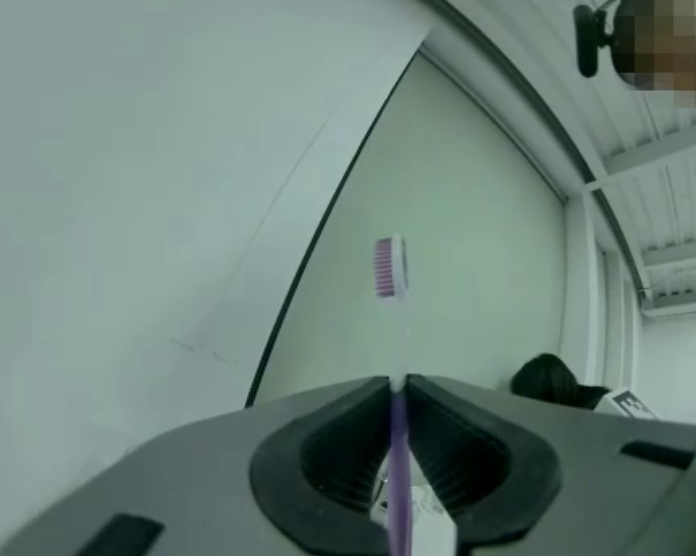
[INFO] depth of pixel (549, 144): 42.4 in
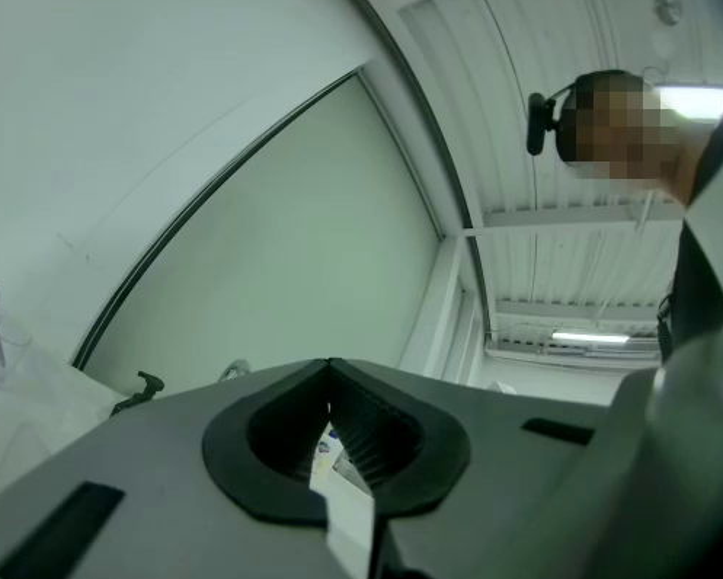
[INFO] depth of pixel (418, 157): 54.6 in
